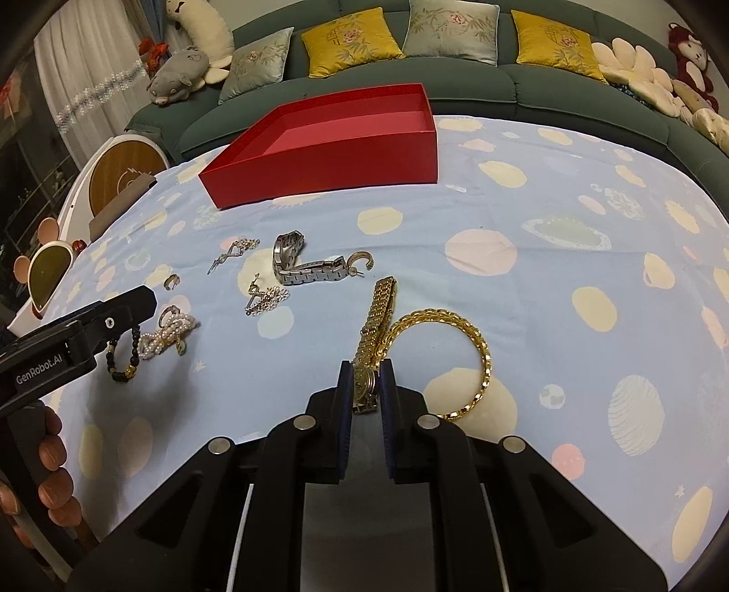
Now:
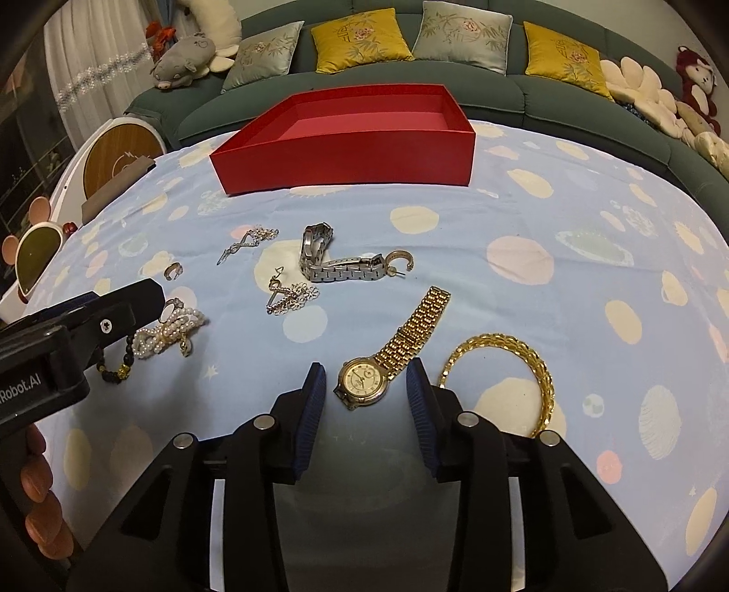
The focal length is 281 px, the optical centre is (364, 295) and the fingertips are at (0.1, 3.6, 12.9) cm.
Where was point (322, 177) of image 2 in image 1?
[302, 186]
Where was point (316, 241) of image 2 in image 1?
[287, 248]
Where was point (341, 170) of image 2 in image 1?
[318, 178]
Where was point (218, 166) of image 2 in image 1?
[208, 184]
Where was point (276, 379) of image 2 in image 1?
[252, 371]
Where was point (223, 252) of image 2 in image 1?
[212, 262]
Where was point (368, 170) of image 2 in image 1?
[342, 177]
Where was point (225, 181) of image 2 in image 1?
[215, 197]
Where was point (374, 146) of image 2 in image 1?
[348, 153]
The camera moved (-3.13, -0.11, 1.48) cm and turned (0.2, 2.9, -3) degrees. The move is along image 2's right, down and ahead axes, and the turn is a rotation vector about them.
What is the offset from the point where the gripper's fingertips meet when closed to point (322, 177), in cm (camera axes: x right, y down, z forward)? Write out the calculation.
In image 1: (302, 186)
Lens distortion: too large to triangulate
Estimated depth ~ 22.9 cm
Right of the camera ~ -3.7 cm
Down from the camera ~ -10.3 cm
From the fingertips = (right, down, depth) - fingertips = (-3.7, -10.3, 22.9) - (0.1, 3.6, 12.9) = (-3.8, -13.9, 10.0) cm
Between the fingers? no
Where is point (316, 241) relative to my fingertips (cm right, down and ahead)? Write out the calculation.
In image 1: (287, 248)
Lens distortion: small
Without the rotation = (287, 248) rotated by (-0.2, -2.9, 3) degrees = (274, 244)
Disparity in x = 274 - 316 = -42 px
Pixels from centre = 274 - 364 = -90 px
Depth = (focal length * move right - pixels from centre * move ahead) / disparity = (281 * (-3.13) - (-90) * 1.48) / (-42) = (-879.53 - (-133.2)) / (-42) = -746.33 / (-42) = 17.8 cm
Right of the camera = (x - centre x) * depth / focal length = (316 - 364) * 17.8 / 281 = -3.0 cm
Down from the camera = (y - centre y) * depth / focal length = (241 - 295) * 17.8 / 281 = -3.4 cm
From the fingertips = (right, down, depth) - fingertips = (-3.0, -3.4, 17.8) - (0.1, 3.6, 12.9) = (-3.1, -7.0, 4.9) cm
Between the fingers? no
